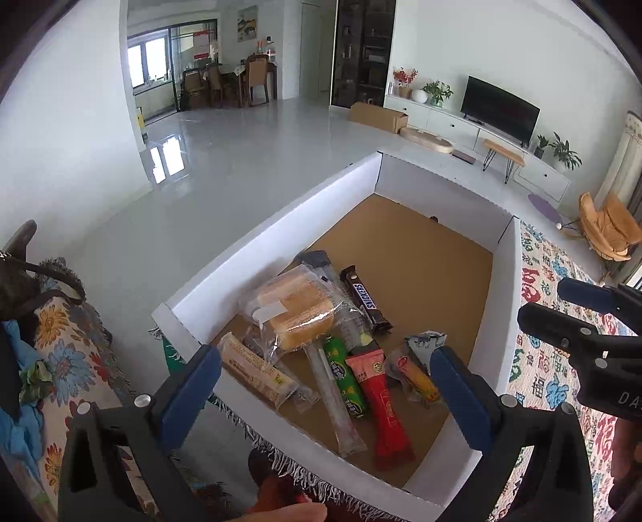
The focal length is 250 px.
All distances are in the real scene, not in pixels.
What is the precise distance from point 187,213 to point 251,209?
0.426 meters

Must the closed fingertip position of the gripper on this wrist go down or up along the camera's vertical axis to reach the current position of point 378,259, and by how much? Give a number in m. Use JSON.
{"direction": "up", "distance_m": 0.062}

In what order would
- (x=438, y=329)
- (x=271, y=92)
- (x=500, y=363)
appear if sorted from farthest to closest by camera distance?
(x=271, y=92)
(x=438, y=329)
(x=500, y=363)

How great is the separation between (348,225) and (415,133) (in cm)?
250.7

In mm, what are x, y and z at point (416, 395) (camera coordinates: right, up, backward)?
(103, -133, -242)

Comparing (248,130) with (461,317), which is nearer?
(461,317)

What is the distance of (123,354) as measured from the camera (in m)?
0.761

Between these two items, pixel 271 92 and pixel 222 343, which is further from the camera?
pixel 271 92

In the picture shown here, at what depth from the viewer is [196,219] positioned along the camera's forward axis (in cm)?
129.0

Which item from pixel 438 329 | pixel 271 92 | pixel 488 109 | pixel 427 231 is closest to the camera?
pixel 438 329

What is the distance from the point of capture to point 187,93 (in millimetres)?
3002

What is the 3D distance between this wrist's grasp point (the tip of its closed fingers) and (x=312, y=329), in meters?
0.130

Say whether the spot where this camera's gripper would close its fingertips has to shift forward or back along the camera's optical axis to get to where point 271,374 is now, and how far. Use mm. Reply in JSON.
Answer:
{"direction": "forward", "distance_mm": 108}

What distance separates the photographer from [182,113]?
3162mm

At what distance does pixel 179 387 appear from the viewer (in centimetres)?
6.8

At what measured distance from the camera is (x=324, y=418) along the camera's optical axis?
0.755 feet

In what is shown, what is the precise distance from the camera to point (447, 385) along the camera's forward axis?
84 millimetres

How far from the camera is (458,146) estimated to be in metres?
2.166

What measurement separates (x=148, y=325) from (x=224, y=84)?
3.895 metres

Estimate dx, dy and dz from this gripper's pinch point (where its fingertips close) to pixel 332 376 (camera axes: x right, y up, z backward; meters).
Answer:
(0.008, -0.073, -0.120)

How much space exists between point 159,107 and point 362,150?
4001 mm

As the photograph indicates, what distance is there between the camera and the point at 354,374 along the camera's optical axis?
0.248m

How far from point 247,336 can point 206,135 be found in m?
2.861

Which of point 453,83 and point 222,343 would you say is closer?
point 222,343

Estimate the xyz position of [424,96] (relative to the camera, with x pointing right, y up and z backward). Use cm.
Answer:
(114.5, 205.6, -210.6)

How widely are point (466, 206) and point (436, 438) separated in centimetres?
39.1

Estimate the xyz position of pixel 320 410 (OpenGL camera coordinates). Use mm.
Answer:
(-4, -142, -236)
